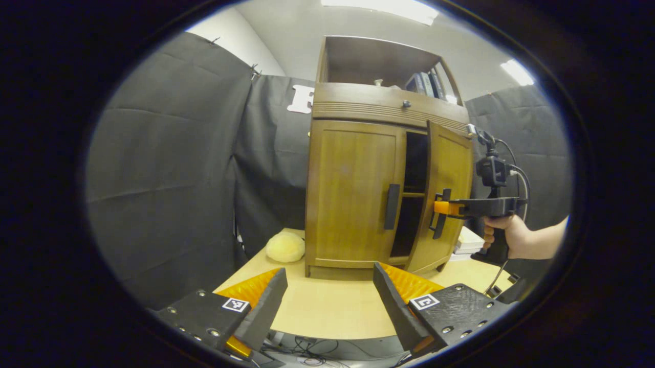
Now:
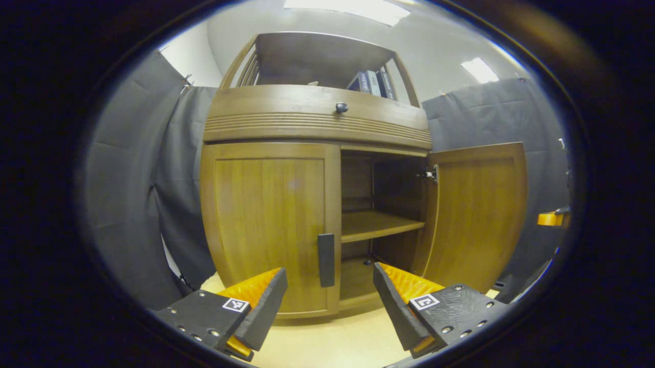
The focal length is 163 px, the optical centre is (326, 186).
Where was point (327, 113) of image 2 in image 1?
[397, 107]
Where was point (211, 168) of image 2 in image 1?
[320, 135]
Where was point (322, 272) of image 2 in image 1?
[387, 215]
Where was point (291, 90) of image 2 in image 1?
[372, 89]
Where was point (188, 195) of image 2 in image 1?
[268, 163]
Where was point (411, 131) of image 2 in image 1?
[456, 124]
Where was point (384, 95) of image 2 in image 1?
[436, 94]
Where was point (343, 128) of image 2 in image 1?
[408, 118]
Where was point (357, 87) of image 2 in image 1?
[414, 86]
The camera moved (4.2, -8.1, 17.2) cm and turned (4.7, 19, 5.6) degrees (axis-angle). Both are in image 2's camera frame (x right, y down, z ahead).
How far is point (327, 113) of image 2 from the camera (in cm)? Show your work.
In image 1: (397, 107)
Lens distortion: too large to triangulate
Estimated depth ~ 32.5 cm
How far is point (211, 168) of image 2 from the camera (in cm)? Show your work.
In image 1: (320, 135)
Lens distortion: too large to triangulate
Estimated depth ~ 26.1 cm
